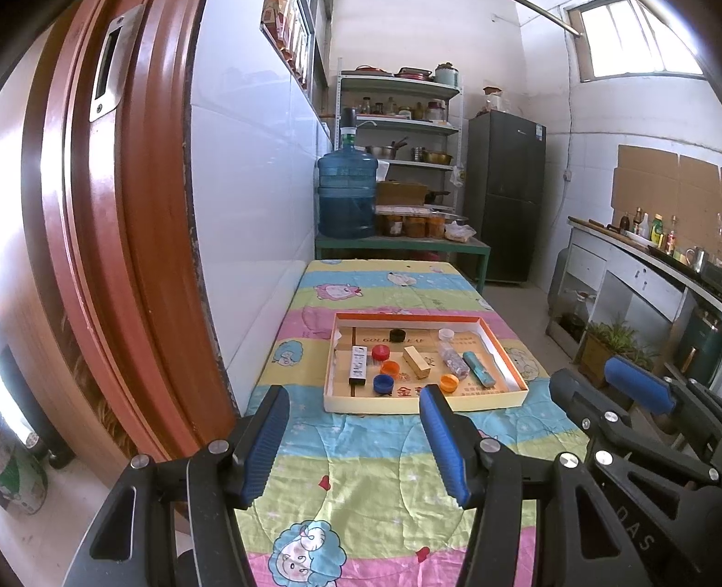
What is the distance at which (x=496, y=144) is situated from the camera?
1801 mm

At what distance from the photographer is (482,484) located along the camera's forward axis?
2.41 inches

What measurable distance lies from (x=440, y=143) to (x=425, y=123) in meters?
0.407

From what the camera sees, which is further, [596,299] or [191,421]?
[596,299]

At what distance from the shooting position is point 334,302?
66.4cm

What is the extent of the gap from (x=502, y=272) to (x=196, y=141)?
246.6 cm

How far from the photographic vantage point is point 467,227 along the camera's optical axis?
1.307 meters

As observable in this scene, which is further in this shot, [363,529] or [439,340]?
[439,340]

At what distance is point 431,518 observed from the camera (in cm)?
21.4

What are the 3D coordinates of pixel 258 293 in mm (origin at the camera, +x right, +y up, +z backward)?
(-166, 2, -440)

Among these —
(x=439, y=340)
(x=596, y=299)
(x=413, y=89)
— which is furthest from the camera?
(x=413, y=89)

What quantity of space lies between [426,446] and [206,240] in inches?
13.63

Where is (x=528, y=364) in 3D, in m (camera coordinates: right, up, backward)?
(0.317, -0.127, -0.453)

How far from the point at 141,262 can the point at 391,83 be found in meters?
2.445

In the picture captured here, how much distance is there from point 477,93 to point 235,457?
117.87 inches

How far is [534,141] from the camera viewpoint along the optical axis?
1.731 metres

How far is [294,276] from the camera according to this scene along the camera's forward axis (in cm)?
74.1

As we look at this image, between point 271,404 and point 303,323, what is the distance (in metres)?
0.473

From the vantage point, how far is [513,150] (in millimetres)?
1800

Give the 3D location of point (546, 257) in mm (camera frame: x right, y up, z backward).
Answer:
(1659, 351, -2136)

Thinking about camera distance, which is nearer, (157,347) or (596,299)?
(157,347)

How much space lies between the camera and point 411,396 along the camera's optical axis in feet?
1.268

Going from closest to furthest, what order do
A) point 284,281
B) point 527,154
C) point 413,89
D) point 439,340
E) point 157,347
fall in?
1. point 157,347
2. point 439,340
3. point 284,281
4. point 527,154
5. point 413,89
